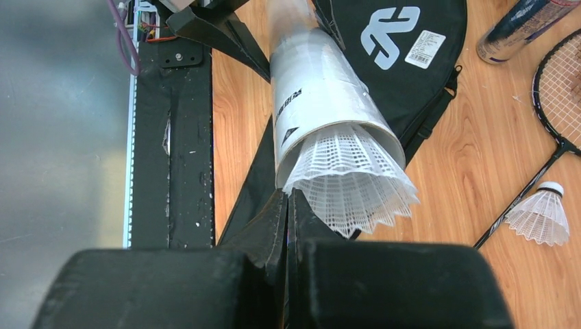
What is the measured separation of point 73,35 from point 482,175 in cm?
67.6

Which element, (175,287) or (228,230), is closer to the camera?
(175,287)

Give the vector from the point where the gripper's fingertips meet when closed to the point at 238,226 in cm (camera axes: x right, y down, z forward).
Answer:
(-6.1, 6.8, 24.9)

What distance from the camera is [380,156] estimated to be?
0.428 feet

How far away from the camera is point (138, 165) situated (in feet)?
1.420

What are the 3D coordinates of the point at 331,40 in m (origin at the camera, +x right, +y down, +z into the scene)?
(0.034, -0.093, 0.223)

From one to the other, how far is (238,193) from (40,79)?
382 mm

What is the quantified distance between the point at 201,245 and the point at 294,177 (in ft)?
1.055

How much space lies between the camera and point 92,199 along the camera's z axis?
43.0 cm

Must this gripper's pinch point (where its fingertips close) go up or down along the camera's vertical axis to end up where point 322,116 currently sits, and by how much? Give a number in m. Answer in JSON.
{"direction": "up", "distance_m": 0.039}

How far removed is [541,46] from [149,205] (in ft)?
2.055

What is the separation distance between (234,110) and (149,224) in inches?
8.13

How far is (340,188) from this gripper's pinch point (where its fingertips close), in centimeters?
3.3

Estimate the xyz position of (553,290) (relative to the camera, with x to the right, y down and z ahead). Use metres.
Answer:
(0.341, 0.164, 0.373)

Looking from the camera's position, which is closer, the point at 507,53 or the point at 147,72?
the point at 507,53

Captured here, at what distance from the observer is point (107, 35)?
1.586ft

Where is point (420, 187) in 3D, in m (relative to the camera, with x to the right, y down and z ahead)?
(0.185, 0.034, 0.409)

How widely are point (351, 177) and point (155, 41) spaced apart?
1.488 feet

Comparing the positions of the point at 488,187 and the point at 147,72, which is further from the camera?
the point at 147,72

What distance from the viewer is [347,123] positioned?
138mm

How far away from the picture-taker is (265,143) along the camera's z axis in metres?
0.429

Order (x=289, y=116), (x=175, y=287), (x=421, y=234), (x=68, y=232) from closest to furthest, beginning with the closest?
(x=175, y=287) < (x=289, y=116) < (x=421, y=234) < (x=68, y=232)

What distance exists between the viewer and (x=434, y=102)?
1.361 feet

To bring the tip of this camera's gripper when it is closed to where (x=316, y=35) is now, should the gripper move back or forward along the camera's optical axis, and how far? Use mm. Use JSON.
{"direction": "forward", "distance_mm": 72}

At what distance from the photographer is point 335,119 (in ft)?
0.430

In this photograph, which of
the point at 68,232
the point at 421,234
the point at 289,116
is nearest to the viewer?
the point at 289,116

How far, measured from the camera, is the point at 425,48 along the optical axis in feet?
1.418
